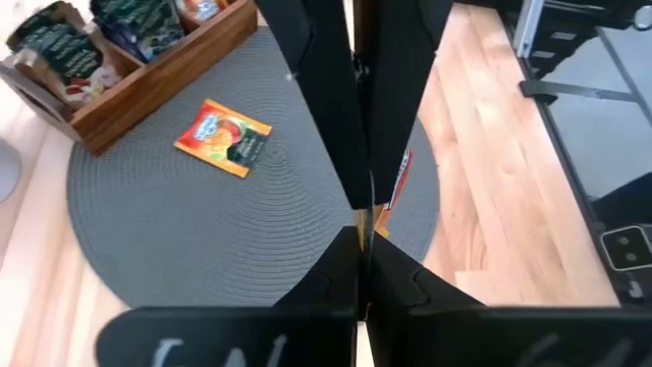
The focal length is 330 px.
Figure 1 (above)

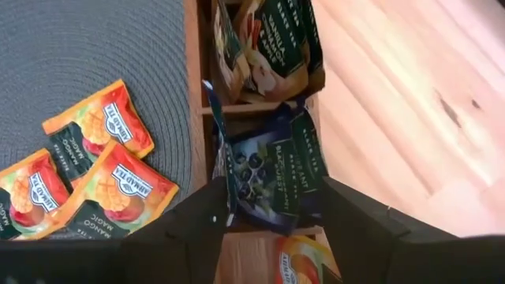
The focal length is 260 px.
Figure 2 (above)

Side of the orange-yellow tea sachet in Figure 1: left.
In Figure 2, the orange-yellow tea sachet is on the left.
